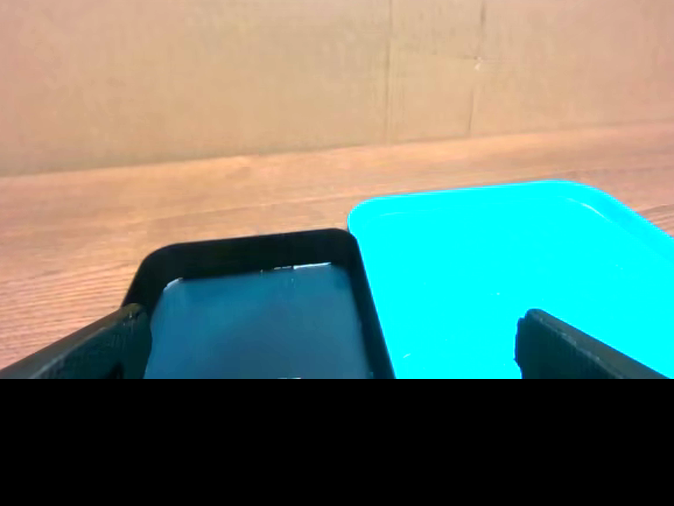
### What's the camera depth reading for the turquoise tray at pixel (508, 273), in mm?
348mm

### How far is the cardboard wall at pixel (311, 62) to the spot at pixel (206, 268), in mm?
352mm

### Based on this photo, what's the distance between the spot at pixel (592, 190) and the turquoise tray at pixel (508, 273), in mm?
186mm

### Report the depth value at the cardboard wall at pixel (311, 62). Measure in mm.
568mm

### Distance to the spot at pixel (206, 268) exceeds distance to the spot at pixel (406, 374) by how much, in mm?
85mm

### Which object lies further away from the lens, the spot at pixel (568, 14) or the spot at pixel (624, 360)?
the spot at pixel (568, 14)

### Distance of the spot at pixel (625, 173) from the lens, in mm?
517mm

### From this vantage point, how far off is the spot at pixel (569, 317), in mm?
302mm

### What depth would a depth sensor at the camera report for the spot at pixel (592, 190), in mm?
442mm

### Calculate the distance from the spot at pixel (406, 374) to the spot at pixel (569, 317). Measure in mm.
145mm

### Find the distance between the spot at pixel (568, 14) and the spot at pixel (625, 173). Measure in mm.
260mm

